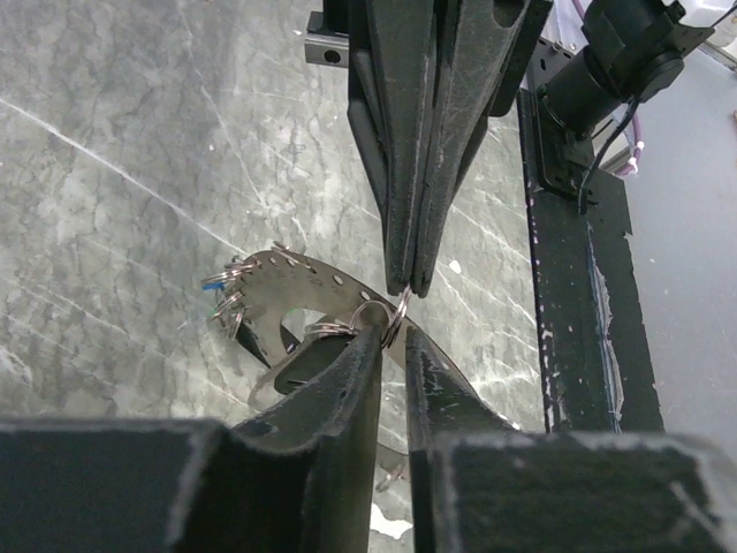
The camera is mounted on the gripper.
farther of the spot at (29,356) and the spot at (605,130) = spot at (605,130)
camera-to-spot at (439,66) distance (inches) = 5.0
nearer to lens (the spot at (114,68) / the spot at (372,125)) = spot at (372,125)
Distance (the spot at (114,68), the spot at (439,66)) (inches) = 10.5
